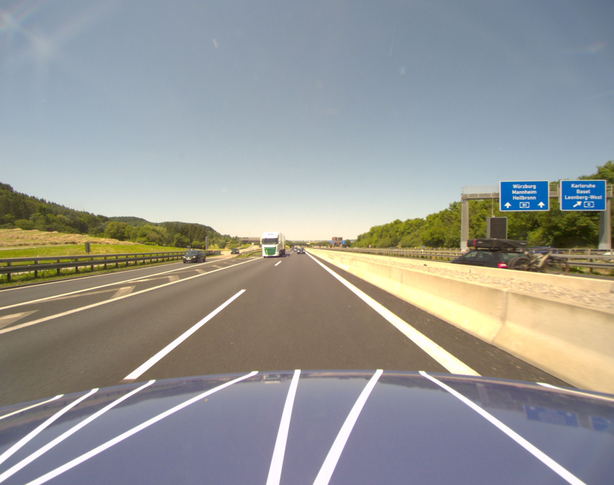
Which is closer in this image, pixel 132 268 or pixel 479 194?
pixel 132 268

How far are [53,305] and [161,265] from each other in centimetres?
1759

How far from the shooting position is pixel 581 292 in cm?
488

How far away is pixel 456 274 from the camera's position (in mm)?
8636

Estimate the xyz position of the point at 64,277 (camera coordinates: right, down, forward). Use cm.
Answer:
(-1533, 219, 1460)

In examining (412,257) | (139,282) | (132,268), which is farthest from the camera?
(412,257)

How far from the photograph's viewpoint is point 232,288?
9.82 meters

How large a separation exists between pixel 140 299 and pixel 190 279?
501 cm

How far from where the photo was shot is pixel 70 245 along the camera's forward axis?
149 feet

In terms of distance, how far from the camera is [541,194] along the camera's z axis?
96.0 feet

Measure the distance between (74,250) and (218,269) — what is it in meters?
35.0

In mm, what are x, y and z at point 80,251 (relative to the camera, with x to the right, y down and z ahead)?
(-36301, 1382, 37271)

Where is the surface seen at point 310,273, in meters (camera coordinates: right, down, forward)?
(0.18, 1.88, 14.36)

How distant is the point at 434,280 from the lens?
272 inches

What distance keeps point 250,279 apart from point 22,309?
7.91 meters

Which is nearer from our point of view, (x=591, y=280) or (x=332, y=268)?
(x=591, y=280)

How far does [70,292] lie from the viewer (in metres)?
9.85

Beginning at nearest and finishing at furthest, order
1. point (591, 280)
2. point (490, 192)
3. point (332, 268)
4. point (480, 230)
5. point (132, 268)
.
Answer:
point (591, 280), point (332, 268), point (132, 268), point (490, 192), point (480, 230)

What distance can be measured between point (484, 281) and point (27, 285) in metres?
19.5

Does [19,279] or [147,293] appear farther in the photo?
[19,279]

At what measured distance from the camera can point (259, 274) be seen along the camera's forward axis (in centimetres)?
1499

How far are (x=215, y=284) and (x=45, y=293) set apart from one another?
273 inches

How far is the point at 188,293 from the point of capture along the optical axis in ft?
29.7
